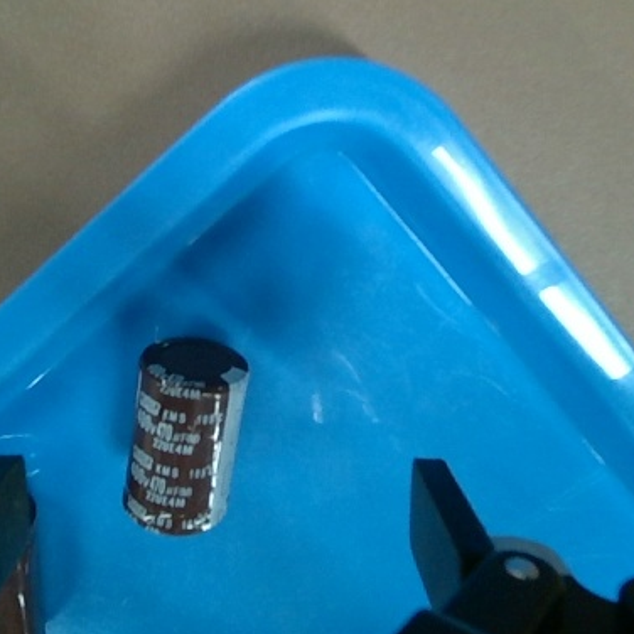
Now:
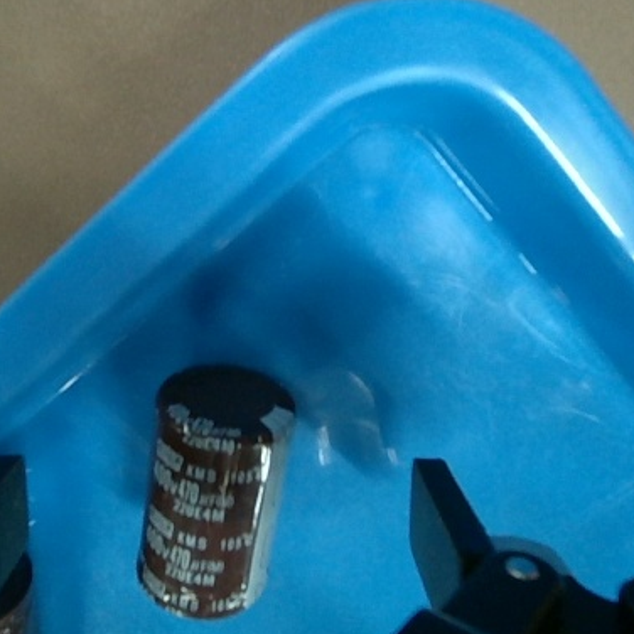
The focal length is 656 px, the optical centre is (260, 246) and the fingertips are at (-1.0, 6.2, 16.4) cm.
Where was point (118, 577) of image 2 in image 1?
[106, 515]
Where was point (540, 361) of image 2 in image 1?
[445, 336]
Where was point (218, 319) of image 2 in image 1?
[187, 301]
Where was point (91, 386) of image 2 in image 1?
[85, 357]
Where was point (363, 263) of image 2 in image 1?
[304, 257]
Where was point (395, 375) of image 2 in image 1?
[329, 345]
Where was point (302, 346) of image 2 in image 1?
[254, 322]
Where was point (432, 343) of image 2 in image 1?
[359, 319]
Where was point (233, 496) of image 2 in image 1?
[200, 435]
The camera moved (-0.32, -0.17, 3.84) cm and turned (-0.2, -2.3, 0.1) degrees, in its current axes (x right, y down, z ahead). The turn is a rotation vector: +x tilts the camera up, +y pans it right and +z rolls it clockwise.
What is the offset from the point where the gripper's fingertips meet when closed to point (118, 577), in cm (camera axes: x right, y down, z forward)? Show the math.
In image 1: (106, 515)
Lens distortion: small
Corrected for the turn = (106, 515) rotated by (0.2, 2.3, -0.1) degrees = (134, 510)
Disparity in y = 510 - 577 = -67 px
Pixels from centre = 510 - 246 = 264 px
Depth = (focal length * move down - pixels from centre * move ahead) / disparity = (656 * (-0.17) - 264 * 3.84) / (-67) = (-111.52 - 1013.76) / (-67) = -1125.28 / (-67) = 16.8 cm
Right of the camera = (x - centre x) * depth / focal length = (118 - 260) * 16.8 / 656 = -3.6 cm
Down from the camera = (y - centre y) * depth / focal length = (577 - 246) * 16.8 / 656 = 8.5 cm
Offset = (right, down, depth) - fingertips = (-3.6, 8.5, 16.8) - (-1.0, 6.2, 16.4) = (-2.6, 2.3, 0.4) cm
Is that point where the fingertips would close? no
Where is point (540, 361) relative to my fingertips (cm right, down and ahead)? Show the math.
In image 1: (445, 336)
Lens distortion: small
Corrected for the turn = (445, 336) rotated by (0.2, 2.3, -0.1) degrees = (474, 334)
Disparity in x = 474 - 540 = -66 px
Pixels from centre = 474 - 260 = 214 px
Depth = (focal length * move right - pixels from centre * move ahead) / disparity = (656 * (-0.32) - 214 * 3.84) / (-66) = (-209.92 - 821.76) / (-66) = -1031.68 / (-66) = 15.6 cm
Right of the camera = (x - centre x) * depth / focal length = (540 - 260) * 15.6 / 656 = 6.7 cm
Down from the camera = (y - centre y) * depth / focal length = (361 - 246) * 15.6 / 656 = 2.7 cm
Offset = (right, down, depth) - fingertips = (6.7, 2.7, 15.6) - (-1.0, 6.2, 16.4) = (7.7, -3.5, -0.8) cm
Is that point where the fingertips would close? no
